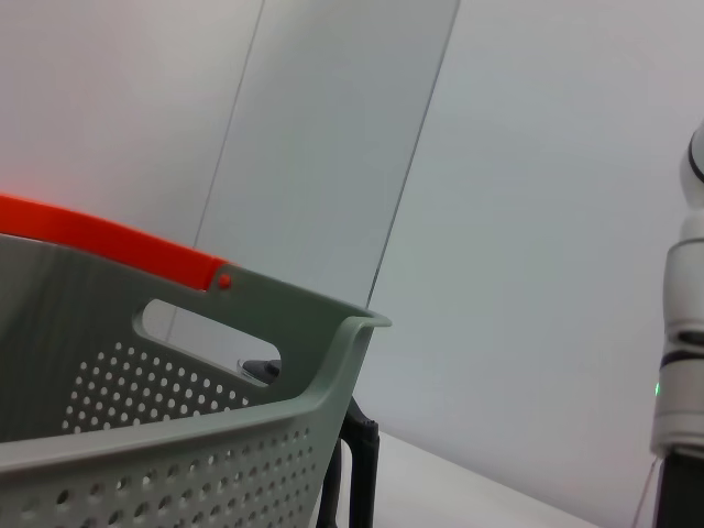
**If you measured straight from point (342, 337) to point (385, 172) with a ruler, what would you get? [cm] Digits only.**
59.9

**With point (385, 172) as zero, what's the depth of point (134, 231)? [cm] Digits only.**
-42.4

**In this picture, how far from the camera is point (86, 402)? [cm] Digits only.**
43.3

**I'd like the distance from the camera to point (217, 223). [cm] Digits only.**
59.7

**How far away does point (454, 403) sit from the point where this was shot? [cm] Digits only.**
85.6

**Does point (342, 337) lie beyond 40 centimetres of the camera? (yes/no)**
no

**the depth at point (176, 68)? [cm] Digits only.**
50.6

